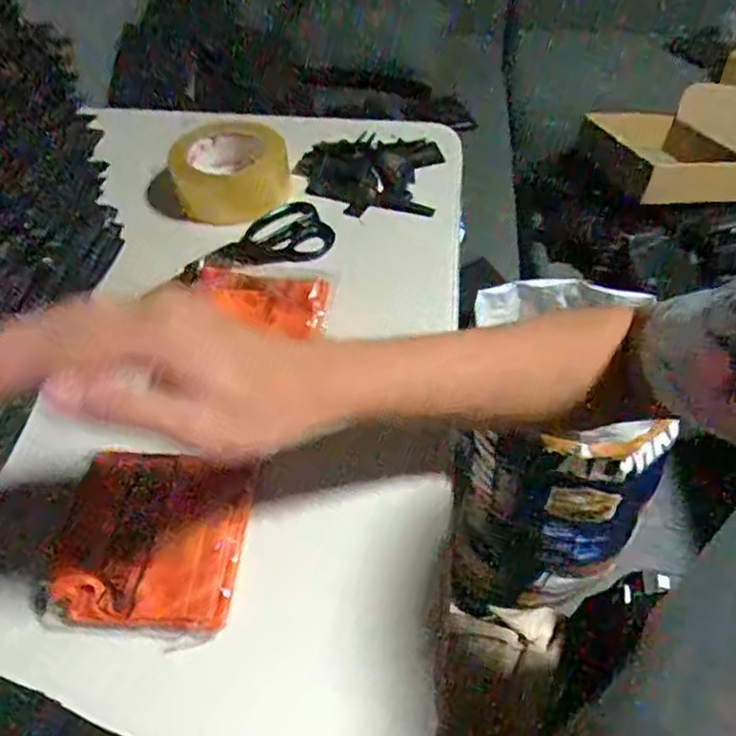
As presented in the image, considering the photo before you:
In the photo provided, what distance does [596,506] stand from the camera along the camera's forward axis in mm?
844

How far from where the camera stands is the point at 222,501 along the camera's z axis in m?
0.425

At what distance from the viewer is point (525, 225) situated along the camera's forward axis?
113.9 centimetres

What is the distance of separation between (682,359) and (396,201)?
37.6cm

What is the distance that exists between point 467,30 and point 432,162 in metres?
0.139

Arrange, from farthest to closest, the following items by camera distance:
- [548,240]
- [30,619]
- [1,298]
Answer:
[548,240], [1,298], [30,619]

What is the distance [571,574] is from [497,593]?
122mm

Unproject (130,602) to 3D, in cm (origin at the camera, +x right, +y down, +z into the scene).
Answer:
(-14.6, 14.4, 38.9)

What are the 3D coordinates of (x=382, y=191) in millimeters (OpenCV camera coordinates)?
(15, -184, 667)

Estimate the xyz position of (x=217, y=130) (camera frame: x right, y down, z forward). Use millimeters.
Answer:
(-155, -246, 663)

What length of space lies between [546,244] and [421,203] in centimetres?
61.5

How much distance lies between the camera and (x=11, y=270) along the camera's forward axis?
0.471 m

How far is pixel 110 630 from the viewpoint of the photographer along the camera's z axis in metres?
0.389

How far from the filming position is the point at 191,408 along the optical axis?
0.926 ft

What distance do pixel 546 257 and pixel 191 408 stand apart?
108.9 centimetres

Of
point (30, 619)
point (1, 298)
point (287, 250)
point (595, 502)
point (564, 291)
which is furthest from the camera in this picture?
point (564, 291)

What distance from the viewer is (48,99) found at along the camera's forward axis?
510 mm

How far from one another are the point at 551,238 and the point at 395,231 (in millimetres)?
636

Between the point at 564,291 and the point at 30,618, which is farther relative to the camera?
the point at 564,291

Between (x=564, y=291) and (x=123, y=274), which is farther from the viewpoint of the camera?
(x=564, y=291)

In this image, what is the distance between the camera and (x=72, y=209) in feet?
1.775

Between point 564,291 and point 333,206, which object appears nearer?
point 333,206

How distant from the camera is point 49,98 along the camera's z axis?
0.511 m
